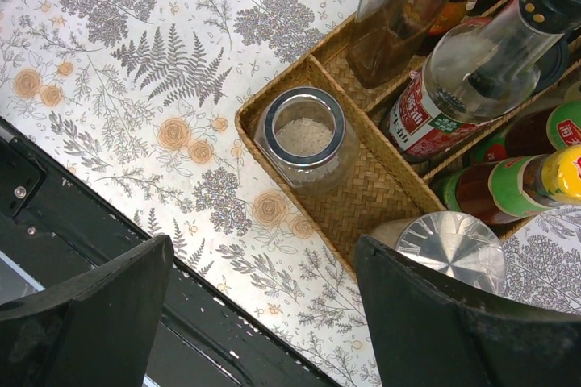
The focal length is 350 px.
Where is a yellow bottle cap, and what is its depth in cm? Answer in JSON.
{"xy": [572, 168], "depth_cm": 18.3}
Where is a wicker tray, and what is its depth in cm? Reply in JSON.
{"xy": [384, 193], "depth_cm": 37.9}
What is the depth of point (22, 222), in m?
0.429
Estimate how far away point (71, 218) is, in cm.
42.2
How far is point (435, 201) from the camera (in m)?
0.313
